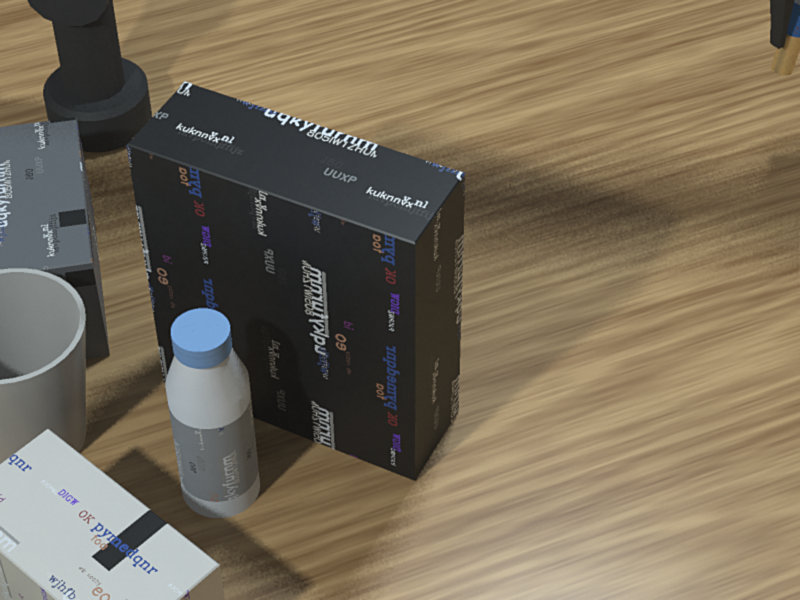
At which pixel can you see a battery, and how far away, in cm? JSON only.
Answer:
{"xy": [790, 47], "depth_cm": 109.3}

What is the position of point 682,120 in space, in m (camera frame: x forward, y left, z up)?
(1.186, -0.194, 0.123)

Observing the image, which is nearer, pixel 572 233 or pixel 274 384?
pixel 274 384

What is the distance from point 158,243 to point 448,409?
0.191 meters

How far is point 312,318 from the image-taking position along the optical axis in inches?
35.96

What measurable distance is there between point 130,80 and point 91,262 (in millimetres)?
223

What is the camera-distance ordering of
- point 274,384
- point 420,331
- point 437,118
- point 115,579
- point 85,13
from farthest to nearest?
point 437,118 > point 85,13 > point 274,384 > point 420,331 > point 115,579

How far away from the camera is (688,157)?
115.9 cm

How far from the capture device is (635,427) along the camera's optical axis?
0.997 m

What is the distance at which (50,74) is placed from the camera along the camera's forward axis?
117.5 cm

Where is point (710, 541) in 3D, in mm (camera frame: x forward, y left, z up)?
(942, -169, -132)

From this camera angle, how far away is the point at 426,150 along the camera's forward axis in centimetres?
116.6

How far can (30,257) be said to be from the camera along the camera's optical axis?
983mm

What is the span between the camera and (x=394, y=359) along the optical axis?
2.967 feet

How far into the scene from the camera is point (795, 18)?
1.082 meters

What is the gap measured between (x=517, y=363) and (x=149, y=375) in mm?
219

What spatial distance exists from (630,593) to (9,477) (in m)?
0.330

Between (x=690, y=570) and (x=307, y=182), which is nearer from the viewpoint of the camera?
(x=307, y=182)
